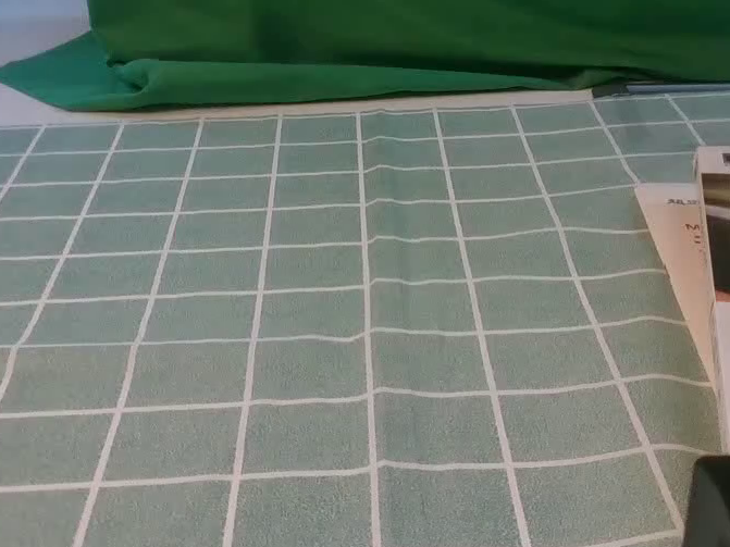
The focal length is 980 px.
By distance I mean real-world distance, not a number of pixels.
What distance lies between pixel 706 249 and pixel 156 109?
0.349m

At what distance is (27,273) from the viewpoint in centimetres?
44.2

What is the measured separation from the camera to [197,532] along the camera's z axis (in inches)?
12.11

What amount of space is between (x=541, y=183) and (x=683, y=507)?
22.9 cm

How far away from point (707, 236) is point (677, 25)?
0.842ft

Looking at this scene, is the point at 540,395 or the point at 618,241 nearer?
the point at 540,395

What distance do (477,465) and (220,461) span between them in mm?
87

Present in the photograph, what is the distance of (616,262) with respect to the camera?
0.435 metres

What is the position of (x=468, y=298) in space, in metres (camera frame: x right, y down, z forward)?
(0.044, 0.011, 0.415)

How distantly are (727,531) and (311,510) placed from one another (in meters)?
0.225

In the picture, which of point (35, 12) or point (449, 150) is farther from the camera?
point (35, 12)

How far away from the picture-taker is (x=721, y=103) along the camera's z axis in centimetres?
58.2

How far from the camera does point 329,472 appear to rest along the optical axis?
32.8 centimetres

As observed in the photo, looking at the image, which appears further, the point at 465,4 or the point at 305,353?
the point at 465,4

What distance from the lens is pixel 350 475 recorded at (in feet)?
1.072

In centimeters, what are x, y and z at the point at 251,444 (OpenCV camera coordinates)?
(-3.9, 5.9, 34.1)

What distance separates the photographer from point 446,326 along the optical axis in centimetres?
39.8

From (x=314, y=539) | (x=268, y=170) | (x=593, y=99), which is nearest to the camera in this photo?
(x=314, y=539)

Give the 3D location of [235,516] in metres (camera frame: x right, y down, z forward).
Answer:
(-0.041, 0.077, 0.313)

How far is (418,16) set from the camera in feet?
1.961

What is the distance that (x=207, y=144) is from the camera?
55.2 cm

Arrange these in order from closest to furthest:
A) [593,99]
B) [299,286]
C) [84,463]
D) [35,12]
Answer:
[84,463] → [299,286] → [593,99] → [35,12]

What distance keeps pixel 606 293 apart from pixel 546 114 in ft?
0.626
